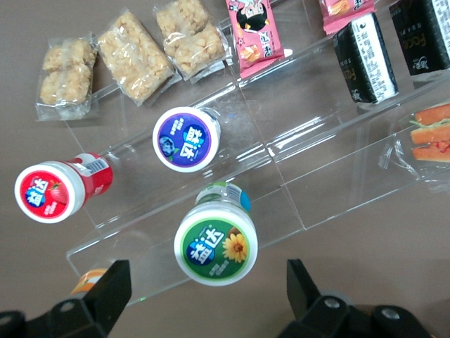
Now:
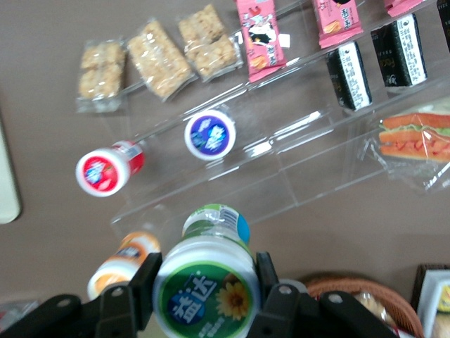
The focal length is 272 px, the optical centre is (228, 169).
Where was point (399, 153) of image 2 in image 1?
[440, 157]
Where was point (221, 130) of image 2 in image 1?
[199, 132]
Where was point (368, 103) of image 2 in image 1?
[393, 94]
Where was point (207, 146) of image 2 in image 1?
[182, 153]
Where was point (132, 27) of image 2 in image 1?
[104, 22]
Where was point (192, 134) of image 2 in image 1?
[161, 139]
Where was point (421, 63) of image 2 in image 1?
out of view
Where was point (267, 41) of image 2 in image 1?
[260, 28]
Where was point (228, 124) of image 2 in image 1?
[208, 124]
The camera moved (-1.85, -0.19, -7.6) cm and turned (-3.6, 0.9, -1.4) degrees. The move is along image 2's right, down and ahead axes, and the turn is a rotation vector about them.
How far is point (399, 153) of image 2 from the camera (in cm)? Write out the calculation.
In image 1: (440, 157)
Lens distortion: small
Corrected for the turn = (440, 157) rotated by (3.6, -0.9, 1.4) degrees = (435, 145)
Parallax in x = 435 - 399 = 36 px
Pixels from centre = 435 - 228 = 207 px
Depth = (focal length * move right - pixels from centre * move ahead) / parallax = (272 * (-1.85) - 207 * (-7.6)) / 36 = (-503.2 - (-1573.2)) / 36 = 1070 / 36 = 29.7 cm
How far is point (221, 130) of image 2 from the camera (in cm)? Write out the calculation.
In image 1: (199, 132)
Lens distortion: small
Corrected for the turn = (199, 132) rotated by (3.6, -0.9, 1.4) degrees = (195, 114)
Parallax in x = 195 - 221 = -26 px
Pixels from centre = 195 - 228 = -33 px
Depth = (focal length * move right - pixels from centre * move ahead) / parallax = (272 * (-1.85) - (-33) * (-7.6)) / (-26) = (-503.2 - 250.8) / (-26) = -754 / (-26) = 29.0 cm
